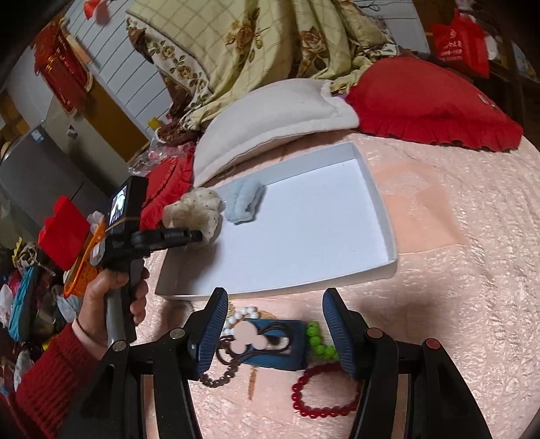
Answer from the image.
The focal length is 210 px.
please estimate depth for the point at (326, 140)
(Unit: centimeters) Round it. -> 36 cm
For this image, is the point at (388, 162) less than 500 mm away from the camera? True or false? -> True
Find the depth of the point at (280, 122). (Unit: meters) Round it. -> 0.34 m
